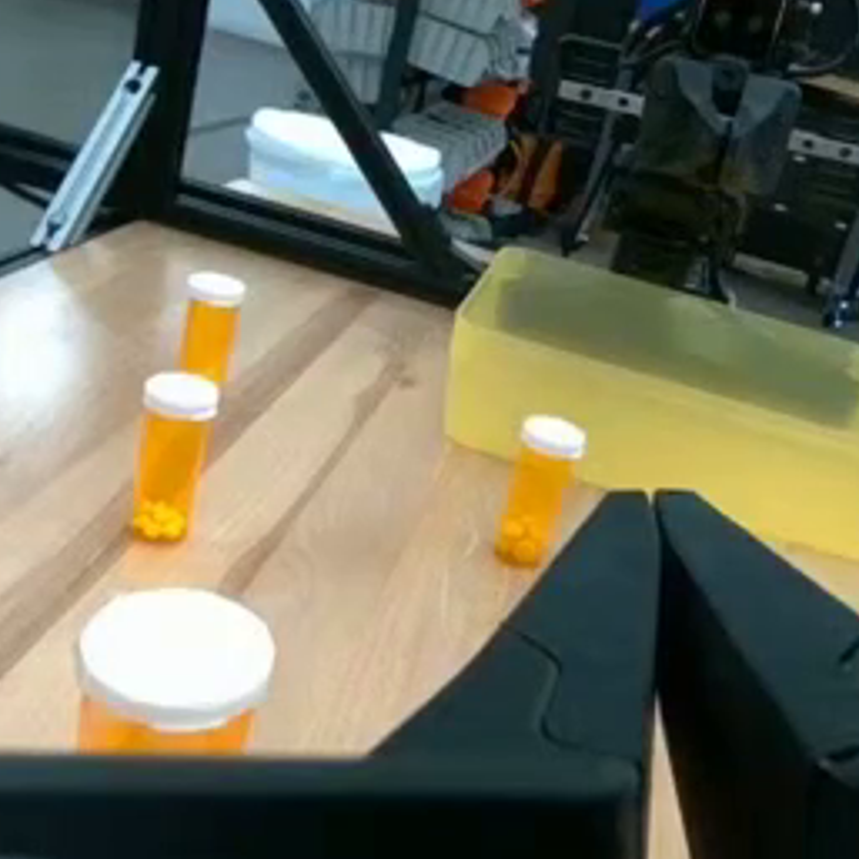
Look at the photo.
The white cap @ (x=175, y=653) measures 4.4 cm across.
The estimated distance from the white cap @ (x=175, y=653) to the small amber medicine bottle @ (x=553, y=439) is 21.4 cm.
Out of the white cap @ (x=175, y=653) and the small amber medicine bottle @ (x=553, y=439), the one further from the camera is the small amber medicine bottle.
